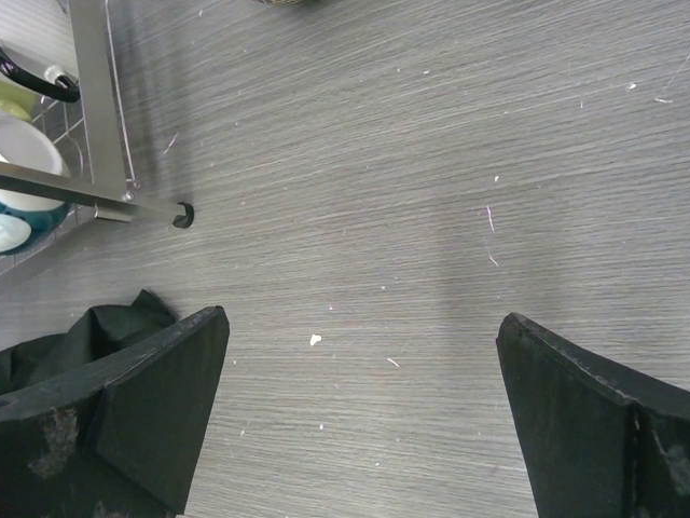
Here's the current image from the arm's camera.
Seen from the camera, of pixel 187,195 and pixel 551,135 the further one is pixel 187,195.
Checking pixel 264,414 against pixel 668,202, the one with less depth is pixel 668,202.
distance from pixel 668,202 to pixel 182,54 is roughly 41.7 centimeters
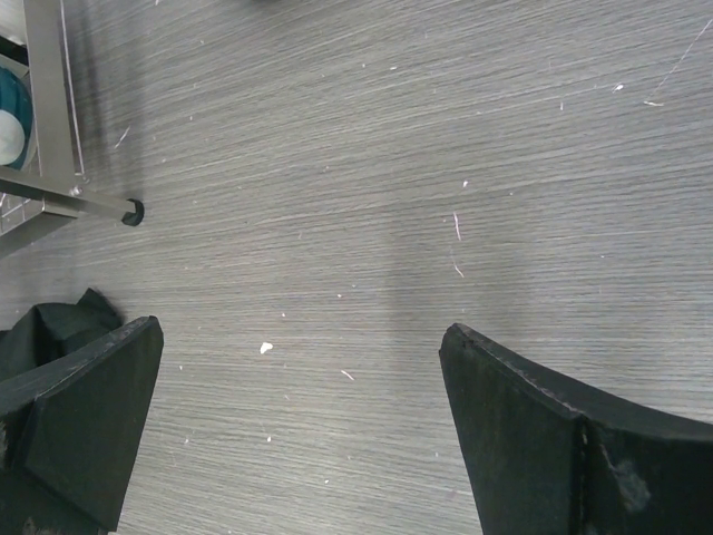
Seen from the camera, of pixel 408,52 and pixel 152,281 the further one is pixel 152,281.
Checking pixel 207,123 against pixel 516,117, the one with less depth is pixel 516,117.
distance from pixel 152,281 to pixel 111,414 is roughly 29.9 centimeters
